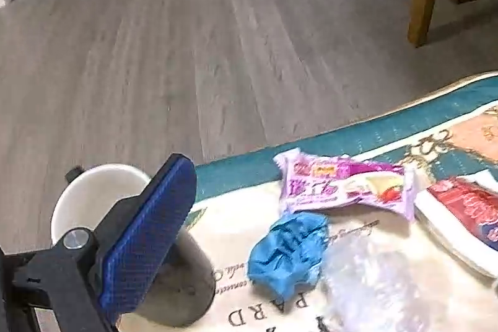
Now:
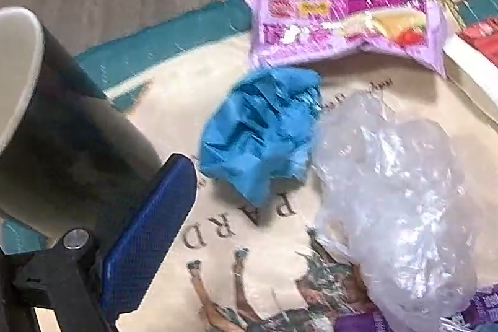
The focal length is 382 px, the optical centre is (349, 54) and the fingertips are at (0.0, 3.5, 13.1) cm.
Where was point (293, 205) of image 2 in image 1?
[307, 301]
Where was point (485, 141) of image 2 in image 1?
[441, 263]
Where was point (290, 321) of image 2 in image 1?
out of view
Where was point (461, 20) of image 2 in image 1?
[432, 175]
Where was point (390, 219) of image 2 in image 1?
[369, 311]
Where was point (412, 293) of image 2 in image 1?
out of view
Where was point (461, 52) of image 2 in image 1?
[427, 203]
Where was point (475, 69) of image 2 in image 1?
[435, 215]
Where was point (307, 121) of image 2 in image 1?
[319, 248]
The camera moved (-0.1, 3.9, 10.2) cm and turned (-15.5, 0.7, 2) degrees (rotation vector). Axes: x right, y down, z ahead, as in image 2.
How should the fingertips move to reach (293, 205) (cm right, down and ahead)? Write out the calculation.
Same point in image 1: (307, 301)
Lens distortion: too large to triangulate
Estimated depth ≈ 18.2 cm
Right of the camera ≈ -2.9 cm
Down from the camera ≈ 7.7 cm
Offset = (right, down, depth) - fingertips = (-2.9, 7.7, 18.2) - (0.0, 3.5, 13.1) = (-2.9, 4.2, 5.1) cm
Between the fingers? no
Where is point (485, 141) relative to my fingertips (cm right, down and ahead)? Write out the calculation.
Same point in image 1: (441, 263)
Lens distortion: too large to triangulate
Estimated depth ≈ 19.9 cm
Right of the camera ≈ 7.6 cm
Down from the camera ≈ 4.8 cm
Offset = (right, down, depth) - fingertips = (7.6, 4.8, 19.9) - (0.0, 3.5, 13.1) = (7.6, 1.3, 6.8) cm
Between the fingers? no
